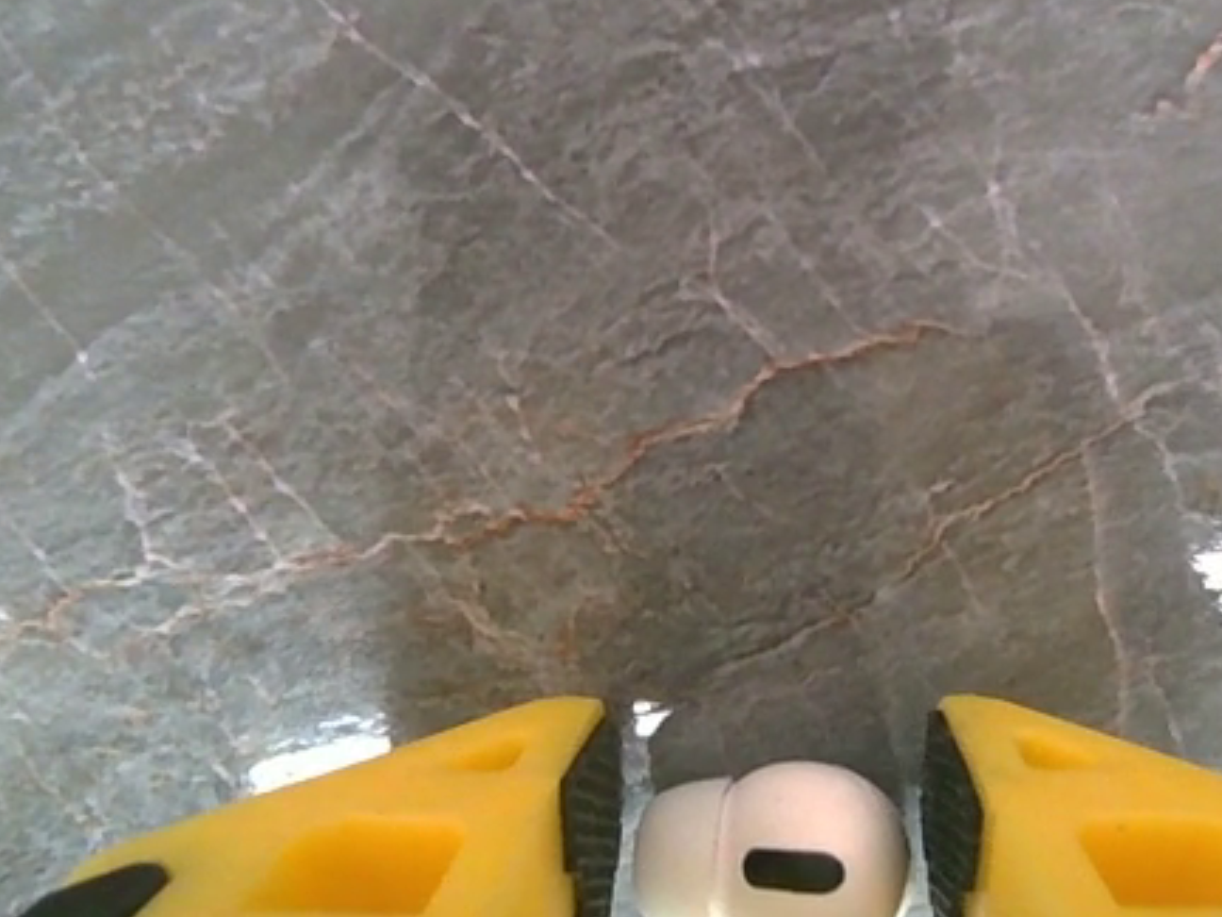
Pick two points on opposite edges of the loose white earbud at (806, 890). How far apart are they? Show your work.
Physical size: about 2.1 cm
Edges: (635, 890), (906, 890)
Size in the image = 906 - 635 = 271 px
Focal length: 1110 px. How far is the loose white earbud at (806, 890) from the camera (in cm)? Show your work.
Depth = focal length * physical size / size in the image = 1110 * 2.1 / 271 = 8.6 cm
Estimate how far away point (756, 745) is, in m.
0.09
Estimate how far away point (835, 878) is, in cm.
8.3
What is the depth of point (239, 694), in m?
0.09
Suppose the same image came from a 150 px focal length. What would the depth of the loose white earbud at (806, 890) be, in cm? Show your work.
Depth = focal length * physical size / size in the image = 150 * 2.1 / 271 = 1.2 cm
